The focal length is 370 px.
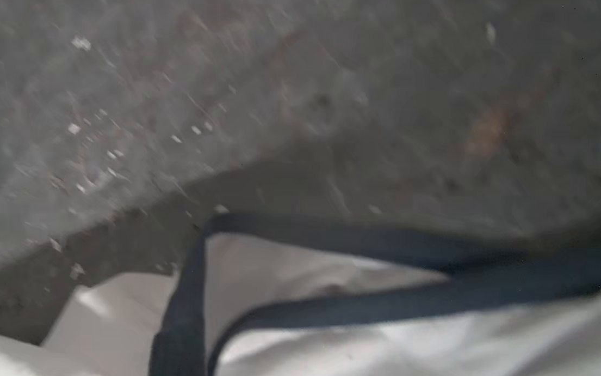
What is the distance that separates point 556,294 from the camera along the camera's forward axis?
0.168 metres

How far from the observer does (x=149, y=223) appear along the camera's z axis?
20.5 centimetres

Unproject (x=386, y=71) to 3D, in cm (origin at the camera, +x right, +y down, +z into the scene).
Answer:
(3.5, -4.8, 19.3)

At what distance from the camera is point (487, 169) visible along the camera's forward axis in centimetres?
18.1

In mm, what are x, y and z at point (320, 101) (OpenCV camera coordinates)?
(7, -39, 197)

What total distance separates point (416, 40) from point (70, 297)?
0.236 metres

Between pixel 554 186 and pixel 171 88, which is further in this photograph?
pixel 171 88

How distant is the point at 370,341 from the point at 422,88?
0.351 ft

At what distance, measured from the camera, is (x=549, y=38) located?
0.184 metres

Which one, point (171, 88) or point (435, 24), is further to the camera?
point (171, 88)

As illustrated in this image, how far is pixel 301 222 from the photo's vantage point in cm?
19.0

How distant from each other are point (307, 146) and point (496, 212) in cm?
8.3

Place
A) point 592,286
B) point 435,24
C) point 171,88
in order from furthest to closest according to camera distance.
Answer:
point 171,88, point 435,24, point 592,286

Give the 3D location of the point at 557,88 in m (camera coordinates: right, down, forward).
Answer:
(0.094, -0.033, 0.181)

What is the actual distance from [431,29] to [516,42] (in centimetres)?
3.2

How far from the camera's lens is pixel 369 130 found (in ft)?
0.626

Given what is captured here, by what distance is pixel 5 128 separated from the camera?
236 mm

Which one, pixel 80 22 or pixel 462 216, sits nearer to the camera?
pixel 462 216

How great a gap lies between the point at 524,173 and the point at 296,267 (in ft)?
0.317

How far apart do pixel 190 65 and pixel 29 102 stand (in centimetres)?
13.2

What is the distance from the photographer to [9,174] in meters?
0.231

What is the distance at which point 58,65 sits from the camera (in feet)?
0.761

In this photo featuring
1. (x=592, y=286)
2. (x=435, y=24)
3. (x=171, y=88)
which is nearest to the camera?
(x=592, y=286)
